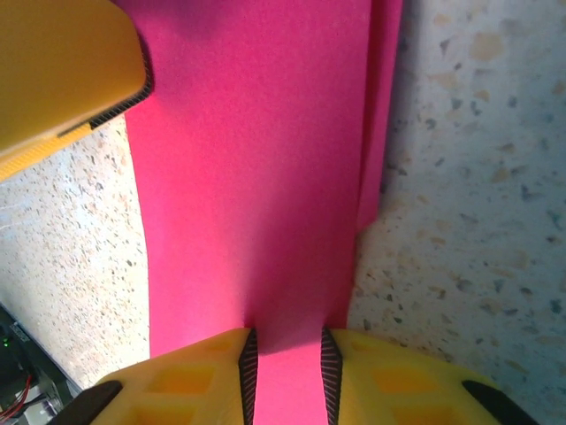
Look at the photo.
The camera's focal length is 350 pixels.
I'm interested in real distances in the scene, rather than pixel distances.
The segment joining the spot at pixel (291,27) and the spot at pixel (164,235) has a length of 78 millimeters.
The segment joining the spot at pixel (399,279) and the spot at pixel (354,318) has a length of 18 millimeters.
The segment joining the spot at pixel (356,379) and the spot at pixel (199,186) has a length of 64 millimeters.
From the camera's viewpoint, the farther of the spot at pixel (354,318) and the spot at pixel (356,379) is the spot at pixel (354,318).
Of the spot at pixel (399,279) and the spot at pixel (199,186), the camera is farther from the spot at pixel (199,186).
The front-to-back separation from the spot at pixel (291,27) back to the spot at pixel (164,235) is 50 millimeters.
